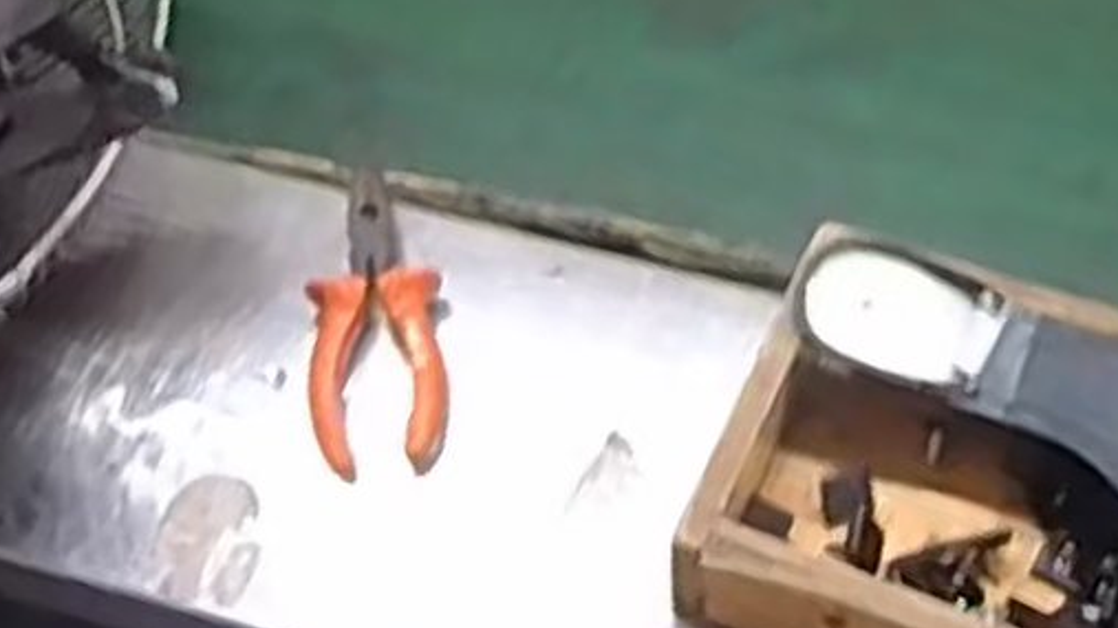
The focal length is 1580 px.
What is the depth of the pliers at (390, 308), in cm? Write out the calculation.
Opposite edges: (386, 186), (408, 461)
Actual span parallel to the image plane ≈ 11.2 cm
Span in the image = √((408 - 386)² + (461 - 186)²) = 276 px
Distance from the camera = focal length × actual span / span in the image = 1580 × 11.2 / 276 = 64.1 cm
